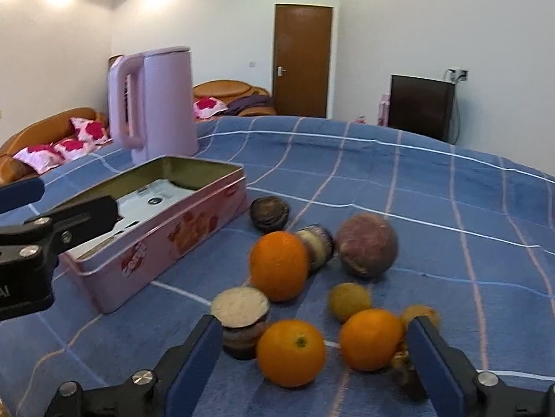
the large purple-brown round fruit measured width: 1.8 inches.
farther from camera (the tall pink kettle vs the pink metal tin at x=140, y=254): The tall pink kettle.
